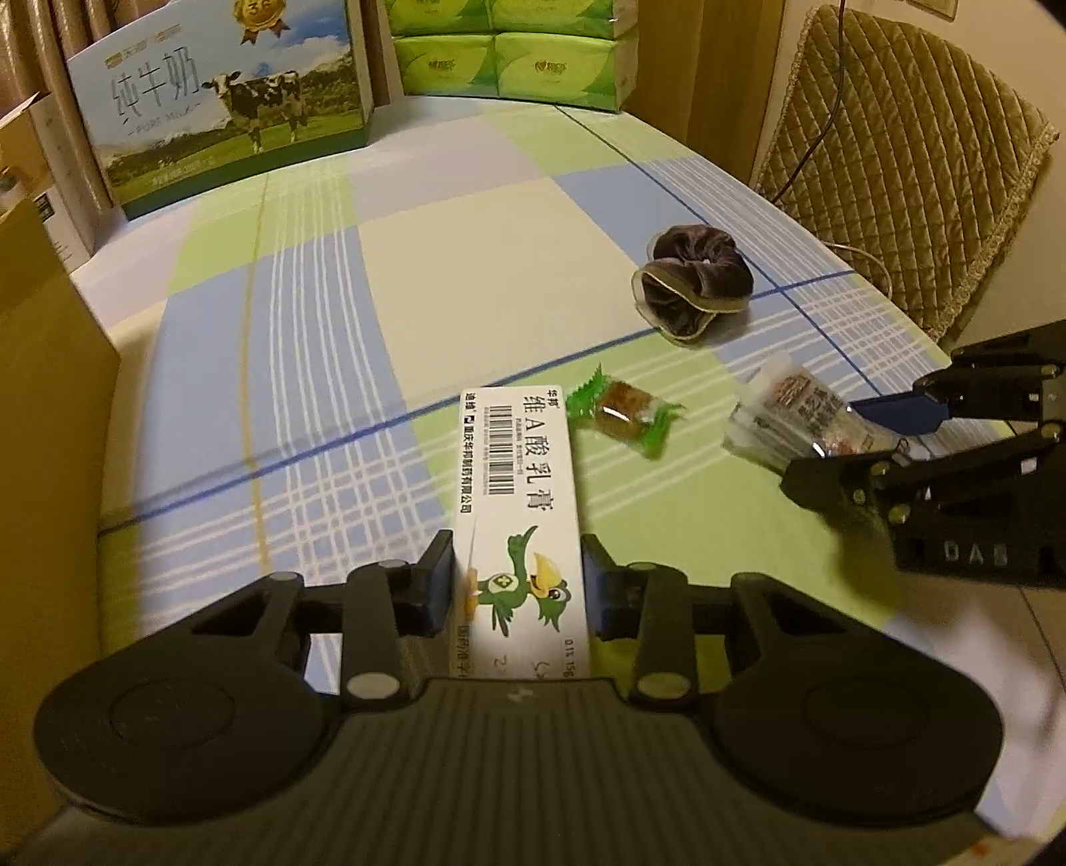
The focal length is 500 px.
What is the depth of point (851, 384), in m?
0.22
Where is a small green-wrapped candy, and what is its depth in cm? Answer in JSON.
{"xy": [623, 410], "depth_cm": 19.5}
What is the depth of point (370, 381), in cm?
22.4
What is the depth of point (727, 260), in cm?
22.2
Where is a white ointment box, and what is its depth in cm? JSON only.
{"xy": [520, 493], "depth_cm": 15.4}
